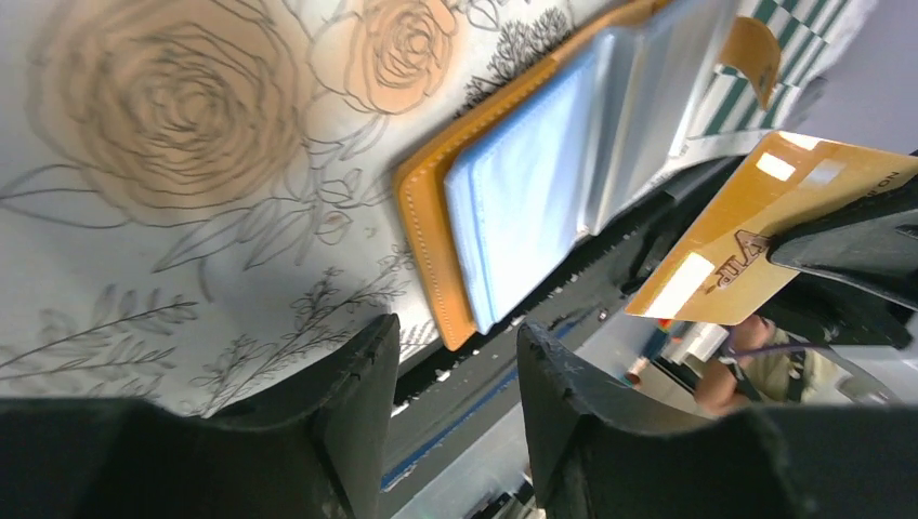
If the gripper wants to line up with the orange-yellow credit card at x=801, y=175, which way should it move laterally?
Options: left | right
right
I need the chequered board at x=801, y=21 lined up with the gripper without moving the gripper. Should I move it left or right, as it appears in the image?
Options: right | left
left
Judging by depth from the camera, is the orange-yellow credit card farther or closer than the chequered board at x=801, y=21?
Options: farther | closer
closer
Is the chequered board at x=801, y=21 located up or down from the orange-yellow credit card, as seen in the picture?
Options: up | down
up
